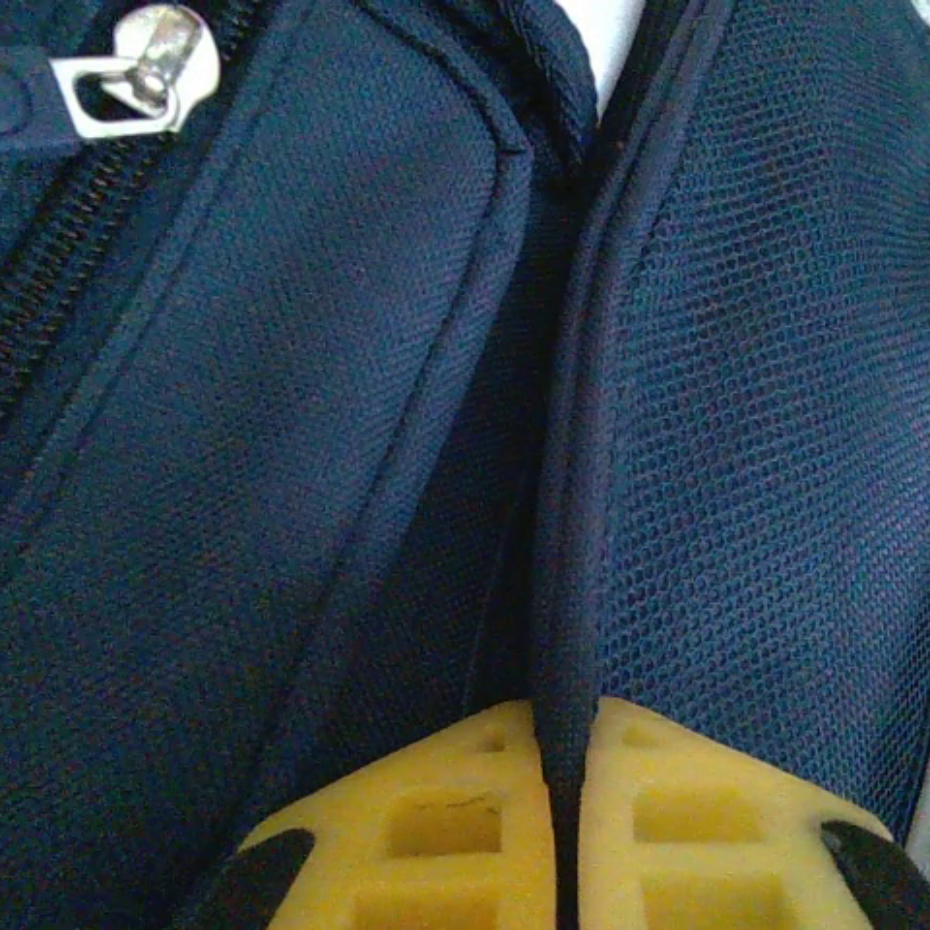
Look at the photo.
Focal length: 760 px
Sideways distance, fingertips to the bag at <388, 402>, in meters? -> About 0.023 m left.
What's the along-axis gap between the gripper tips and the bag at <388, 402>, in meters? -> 0.020 m in the pointing direction.
